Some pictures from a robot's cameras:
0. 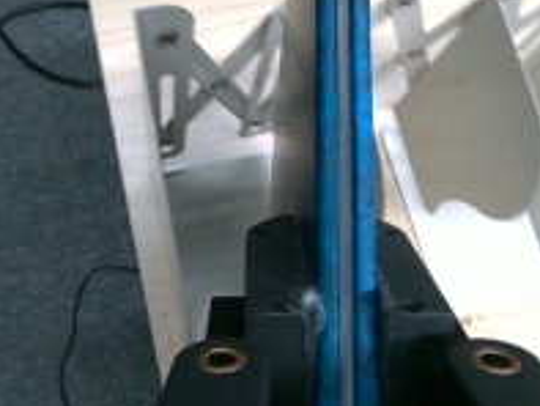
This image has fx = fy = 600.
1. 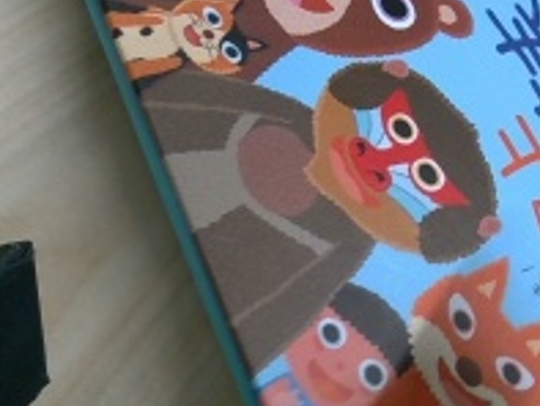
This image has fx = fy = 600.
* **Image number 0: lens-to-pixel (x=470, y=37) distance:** 301 millimetres.
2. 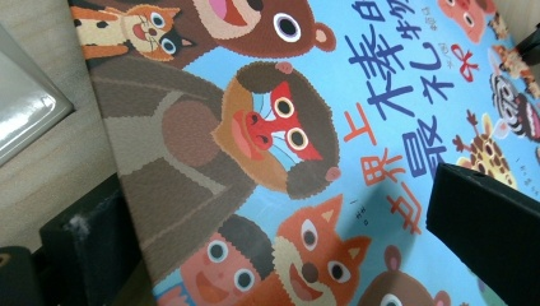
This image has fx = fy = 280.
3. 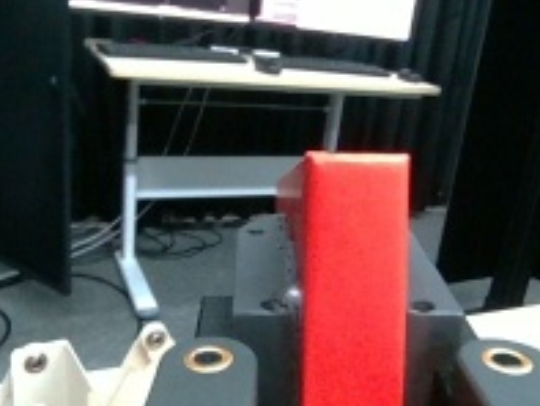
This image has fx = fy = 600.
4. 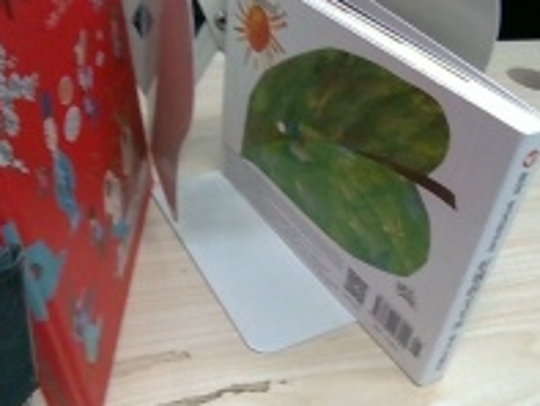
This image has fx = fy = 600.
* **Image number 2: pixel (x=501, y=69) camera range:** 174 millimetres.
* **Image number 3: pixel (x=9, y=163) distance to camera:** 1732 millimetres.
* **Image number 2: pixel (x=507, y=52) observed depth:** 183 millimetres.
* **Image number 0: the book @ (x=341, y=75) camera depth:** 89 millimetres.
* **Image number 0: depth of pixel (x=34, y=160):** 1028 millimetres.
